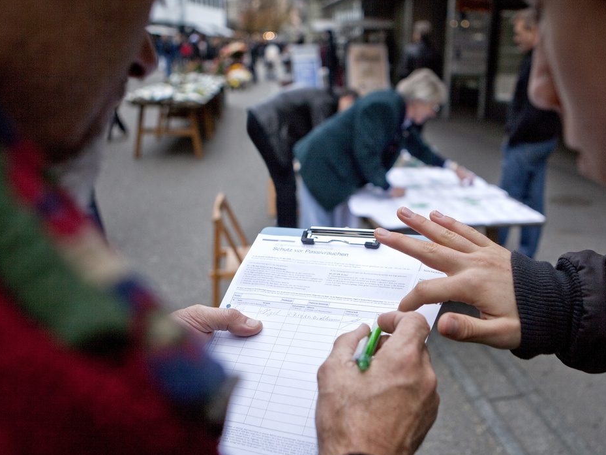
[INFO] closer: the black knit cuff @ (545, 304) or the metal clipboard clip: The black knit cuff
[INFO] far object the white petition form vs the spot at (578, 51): The white petition form
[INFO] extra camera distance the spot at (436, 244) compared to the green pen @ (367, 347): 9.4 centimeters
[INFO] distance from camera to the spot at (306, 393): 54.0 centimeters
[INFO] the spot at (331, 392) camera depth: 49.3 centimeters
